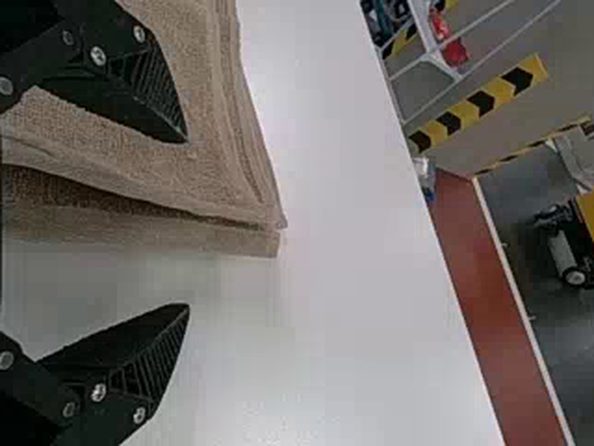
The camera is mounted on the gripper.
Can you tell me which is farther away, the towel near 218,158 or the spot at pixel 21,303? -> The towel near 218,158.
How far are the spot at pixel 21,303 and the towel near 218,158 from each other? -> 0.132 m.
How far does the spot at pixel 585,177 lie from the point of view of this shot? -> 5.519 m.
Find which of the spot at pixel 398,54 and the spot at pixel 524,288 lies farther from the camera. -> The spot at pixel 524,288.
Say the depth of the spot at pixel 231,205. -> 0.255 m.
Could you estimate how far the spot at pixel 90,203 is from the camera? -> 0.208 m.
What depth does the camera see the spot at pixel 552,84 at? -> 1.807 m.
